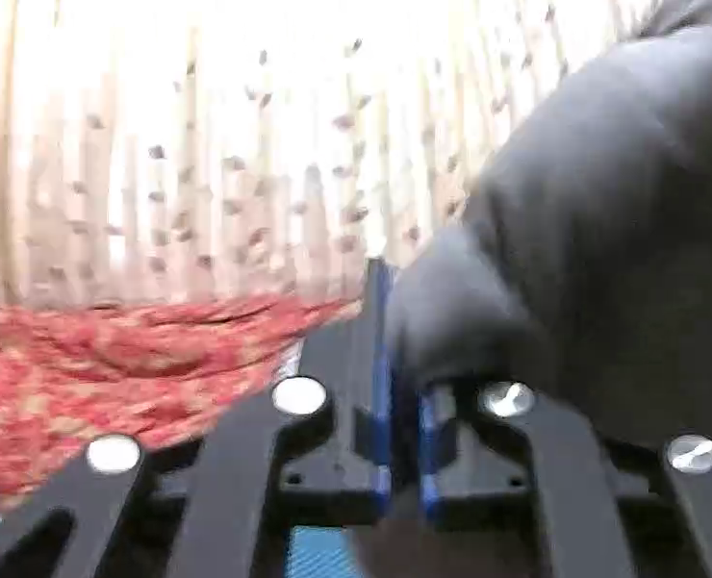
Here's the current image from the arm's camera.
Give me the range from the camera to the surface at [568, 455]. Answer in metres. approx. 0.07m
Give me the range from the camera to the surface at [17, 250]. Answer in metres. approx. 1.46m
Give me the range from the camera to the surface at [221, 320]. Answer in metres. approx. 1.34m
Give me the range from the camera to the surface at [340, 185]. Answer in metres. approx. 1.46m
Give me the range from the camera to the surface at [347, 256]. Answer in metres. approx. 1.49m
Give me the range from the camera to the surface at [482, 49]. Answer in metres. approx. 1.41m
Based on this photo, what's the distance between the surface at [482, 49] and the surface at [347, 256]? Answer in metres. approx. 0.64m
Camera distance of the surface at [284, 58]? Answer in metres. approx. 1.42m
